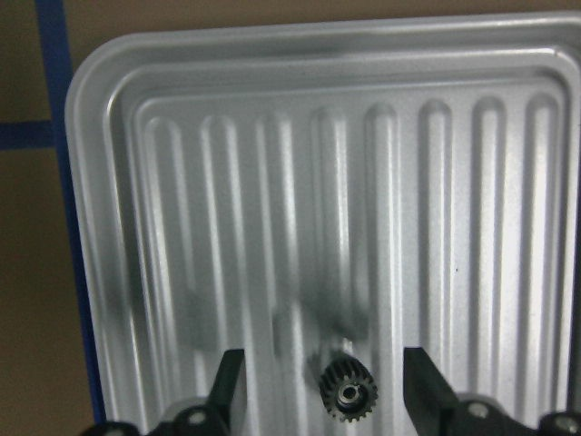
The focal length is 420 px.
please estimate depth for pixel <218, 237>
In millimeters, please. 162
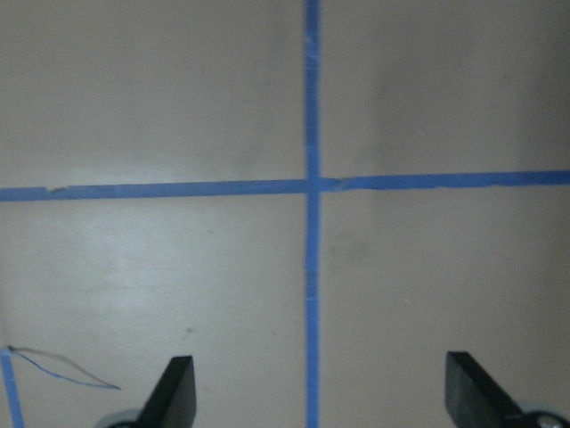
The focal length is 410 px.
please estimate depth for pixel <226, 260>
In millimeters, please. 303
